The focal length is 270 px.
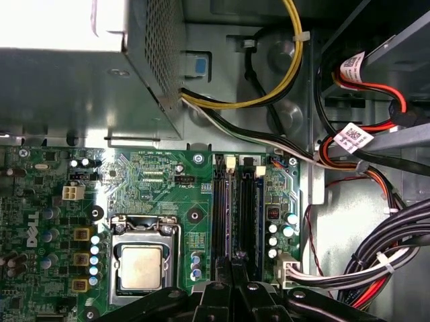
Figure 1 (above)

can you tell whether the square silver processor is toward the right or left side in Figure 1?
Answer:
left
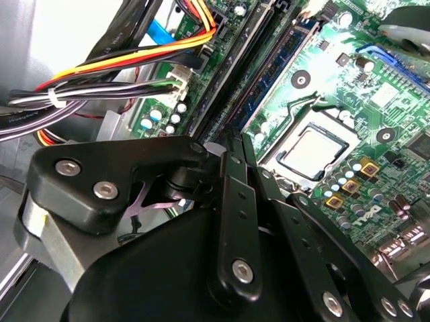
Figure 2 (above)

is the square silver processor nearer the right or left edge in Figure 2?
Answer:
right
